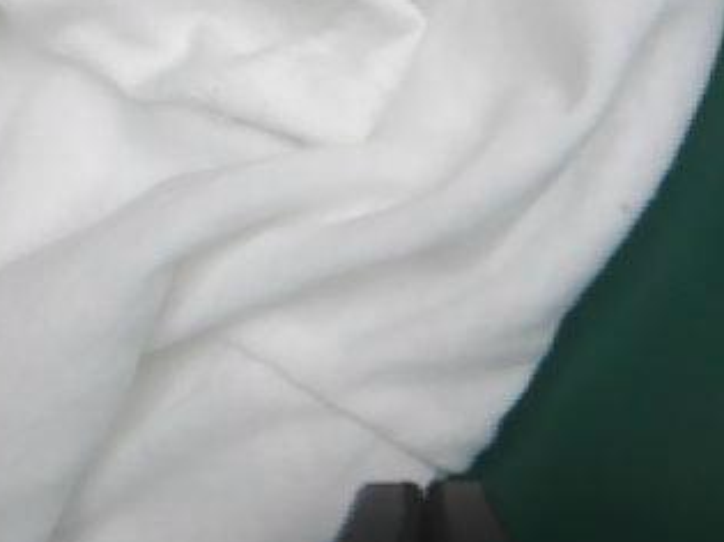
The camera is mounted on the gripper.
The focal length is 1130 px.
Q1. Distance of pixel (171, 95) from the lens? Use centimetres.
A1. Pixel (171, 95) has a depth from the camera of 15.4 cm.

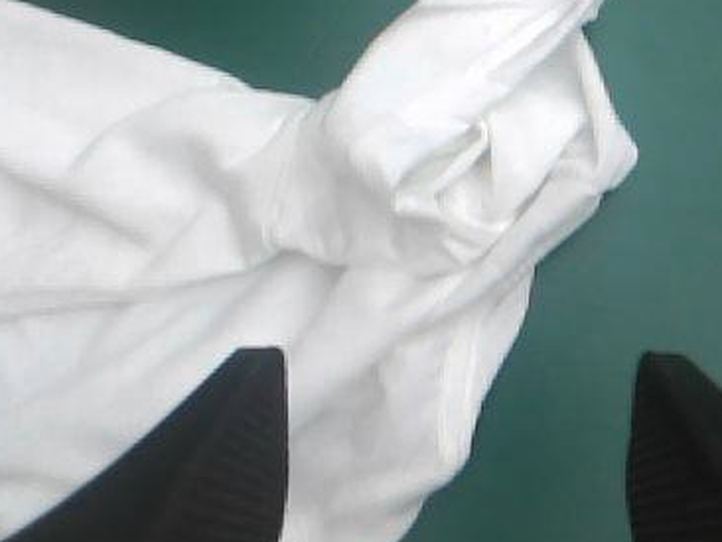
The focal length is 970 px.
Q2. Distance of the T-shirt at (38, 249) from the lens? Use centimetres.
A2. The T-shirt at (38, 249) has a depth from the camera of 35.7 cm.

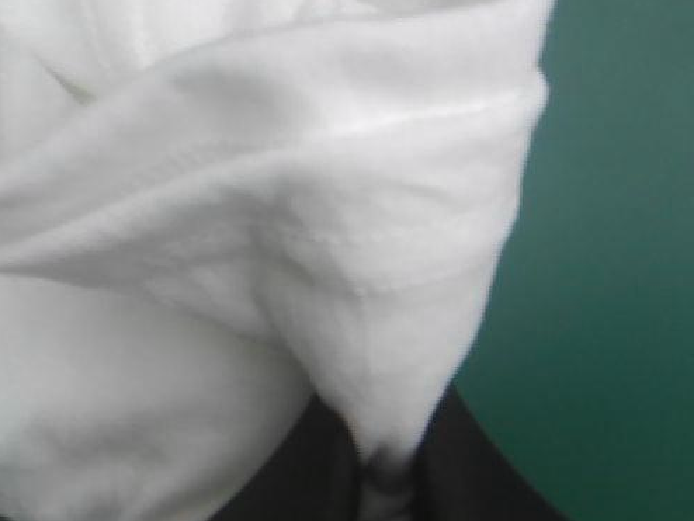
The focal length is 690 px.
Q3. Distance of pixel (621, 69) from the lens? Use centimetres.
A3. Pixel (621, 69) has a depth from the camera of 19.5 cm.

